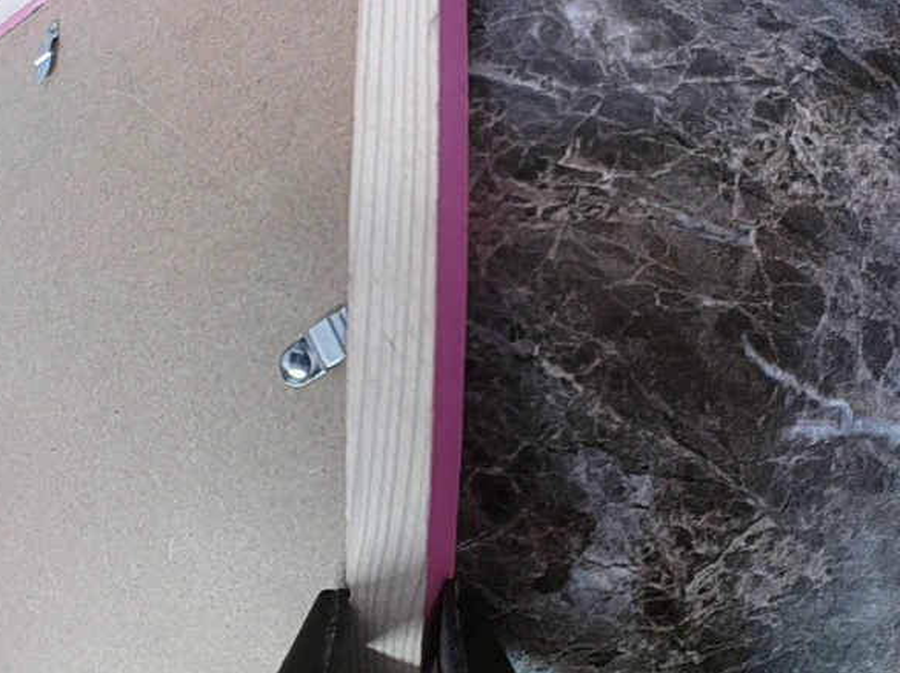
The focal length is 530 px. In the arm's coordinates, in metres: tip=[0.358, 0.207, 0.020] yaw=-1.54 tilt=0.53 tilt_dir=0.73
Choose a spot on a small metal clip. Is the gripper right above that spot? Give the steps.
Small metal clip: pixel (310, 357)
Spot straight below the gripper: (396, 609)
Gap right in the image ≈ -0.016 m
Gap up in the image ≈ 0.050 m
Image right, in the arm's axes = (cos(yaw), sin(yaw)) = (cos(-1.54), sin(-1.54)) = (0.031, -1.000)
Image up, in the arm's axes = (-sin(yaw), cos(yaw)) = (1.000, 0.031)
Move = gap right × image right + gap up × image up = -0.016 × (0.031, -1.000) + 0.050 × (1.000, 0.031) = (0.050, 0.018) m
New position = tip + move = (0.358, 0.207) + (0.050, 0.018) = (0.408, 0.225) m
Length of the move = √(0.050² + 0.018²) = 0.053 m
Lined up (within 0.02 m)? 0.053 ≥ 0.02, so no
